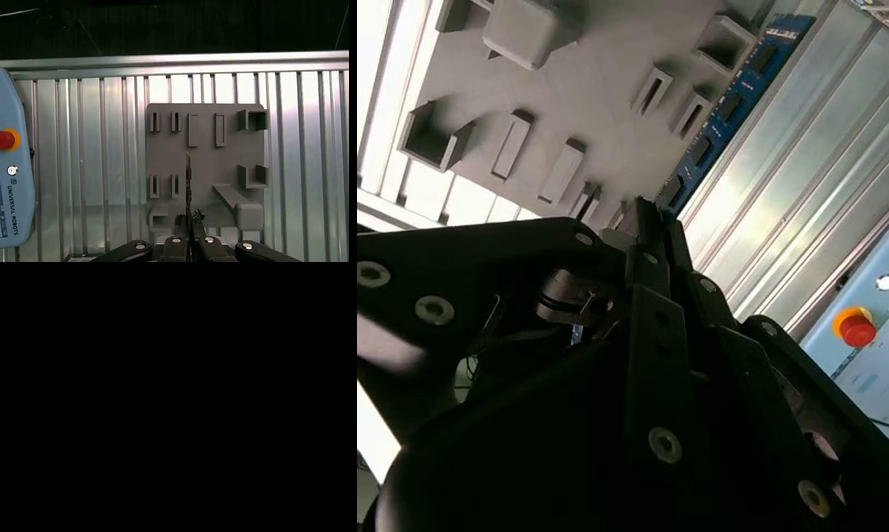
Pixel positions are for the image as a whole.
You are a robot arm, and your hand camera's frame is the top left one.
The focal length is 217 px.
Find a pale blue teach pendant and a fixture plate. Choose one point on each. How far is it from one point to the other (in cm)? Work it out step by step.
Pale blue teach pendant: at (11, 179), depth ≈ 34.1 cm
Fixture plate: at (229, 159), depth ≈ 37.7 cm
Gap across the image ≈ 35.7 cm
Depth gap = 37.7 - 34.1 = 3.6 cm
Straight-line distance = √(gap across the image² + depth gap²) = √(35.7² + 3.6²) = 35.9 cm
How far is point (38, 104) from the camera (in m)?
0.377
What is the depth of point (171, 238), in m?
0.115
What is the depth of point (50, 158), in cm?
37.7
